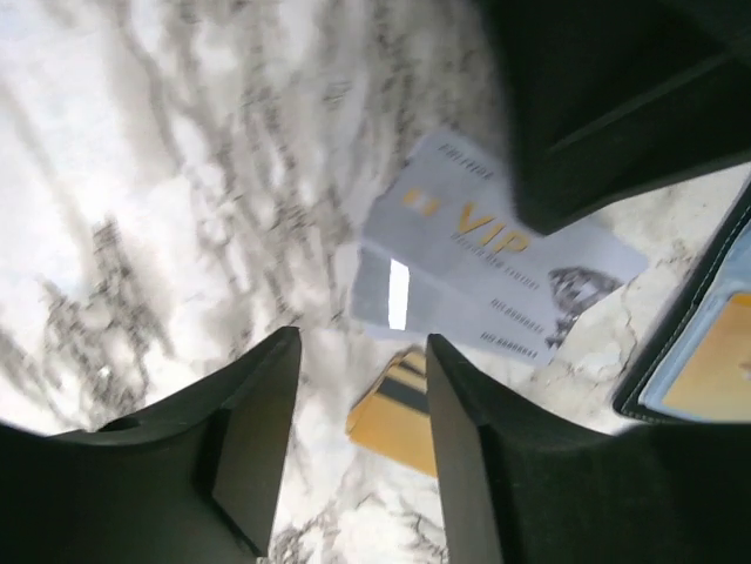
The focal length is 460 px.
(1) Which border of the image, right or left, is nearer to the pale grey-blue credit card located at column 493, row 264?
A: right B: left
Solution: A
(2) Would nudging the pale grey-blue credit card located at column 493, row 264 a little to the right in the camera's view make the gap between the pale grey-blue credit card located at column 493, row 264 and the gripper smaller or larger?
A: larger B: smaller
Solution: A
